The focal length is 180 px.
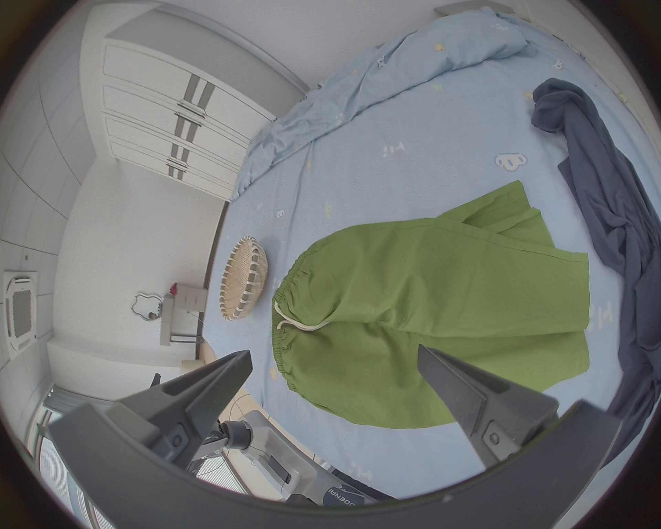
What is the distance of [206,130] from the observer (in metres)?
1.018

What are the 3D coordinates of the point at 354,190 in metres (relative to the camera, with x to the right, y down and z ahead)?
(0.055, -0.165, 0.376)

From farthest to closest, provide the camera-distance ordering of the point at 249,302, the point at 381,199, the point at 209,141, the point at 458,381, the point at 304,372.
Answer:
1. the point at 209,141
2. the point at 249,302
3. the point at 381,199
4. the point at 304,372
5. the point at 458,381

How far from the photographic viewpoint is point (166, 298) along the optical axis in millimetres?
2163

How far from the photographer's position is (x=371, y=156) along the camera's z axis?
0.364m

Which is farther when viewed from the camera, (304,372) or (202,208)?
(202,208)

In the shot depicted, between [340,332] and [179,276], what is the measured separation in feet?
11.103

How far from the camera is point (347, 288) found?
10.56 inches

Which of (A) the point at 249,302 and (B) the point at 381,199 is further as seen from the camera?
(A) the point at 249,302

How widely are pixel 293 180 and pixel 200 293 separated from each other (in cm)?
301.6

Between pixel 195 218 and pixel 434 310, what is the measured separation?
141.43 inches

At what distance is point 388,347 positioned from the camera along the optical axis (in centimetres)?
24.1

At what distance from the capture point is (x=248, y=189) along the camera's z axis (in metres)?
0.951

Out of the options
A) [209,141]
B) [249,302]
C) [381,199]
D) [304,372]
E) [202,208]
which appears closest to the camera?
[304,372]

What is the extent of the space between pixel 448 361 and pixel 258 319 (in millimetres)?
538

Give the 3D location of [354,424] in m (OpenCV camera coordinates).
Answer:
(0.044, 0.278, 0.245)

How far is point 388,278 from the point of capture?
23.9cm

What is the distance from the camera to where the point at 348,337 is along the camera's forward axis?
29.2cm

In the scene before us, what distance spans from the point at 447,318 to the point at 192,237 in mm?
3566

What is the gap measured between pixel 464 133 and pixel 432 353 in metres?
0.374

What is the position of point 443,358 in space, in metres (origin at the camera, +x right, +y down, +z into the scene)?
(0.053, 0.044, 0.069)

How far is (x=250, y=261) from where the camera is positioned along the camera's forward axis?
628 mm
